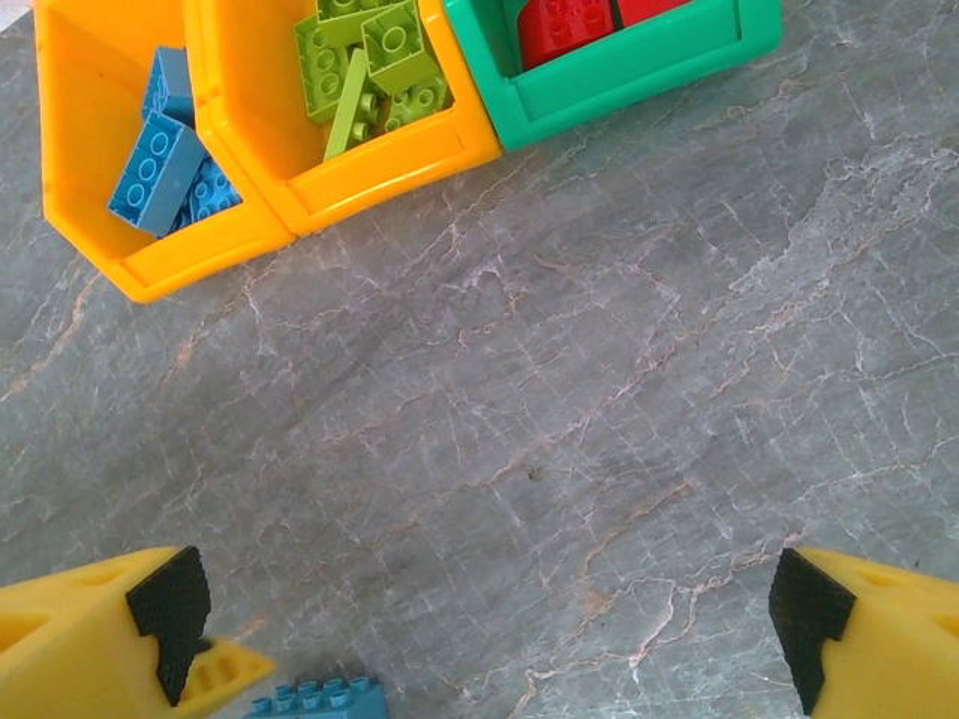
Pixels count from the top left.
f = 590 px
(1) If the green container seen at (700, 38) were pushed directly away from the centre of the photo, which way would it move in the image, left or right?
Solution: right
(2) Measuring each object's horizontal distance from the right edge of the image, which is closer, the red lego seen at (555, 29) or the blue lego seen at (147, 198)?
Solution: the red lego
(3) If a printer prints this photo starting from its top edge, which of the blue lego seen at (147, 198) or the red lego seen at (555, 29) gets printed first?
Solution: the red lego
(4) If a tool sweeps the red lego seen at (555, 29) rightward in the camera image, does the red lego seen at (555, 29) get closer to the blue lego seen at (147, 198)?
Solution: no
